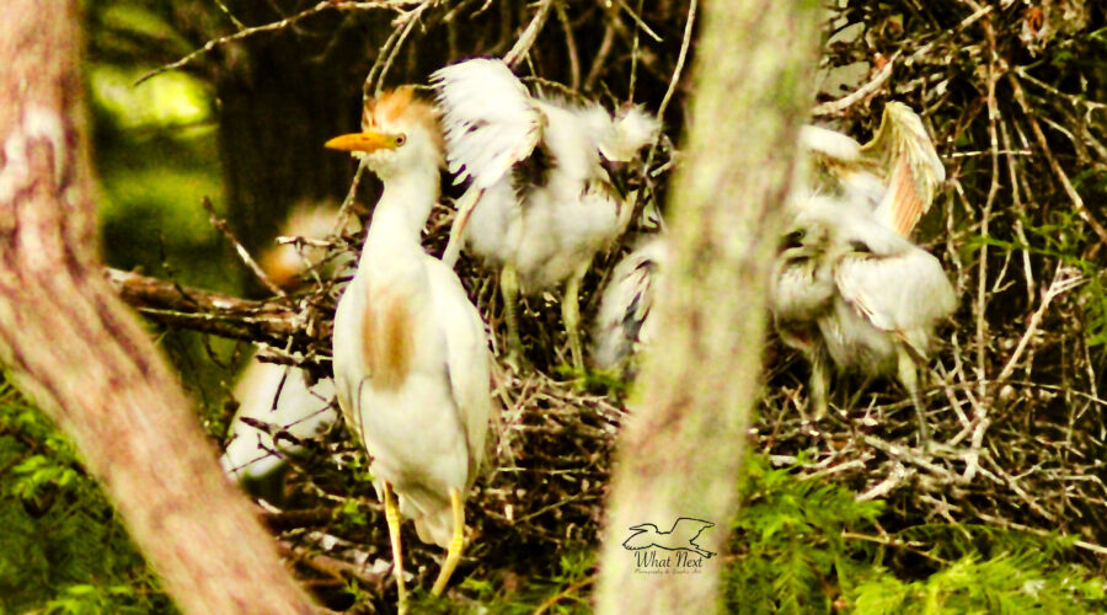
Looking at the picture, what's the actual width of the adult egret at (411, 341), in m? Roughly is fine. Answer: ~0.13 meters
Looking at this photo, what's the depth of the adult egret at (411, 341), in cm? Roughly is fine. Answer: ~167 centimeters
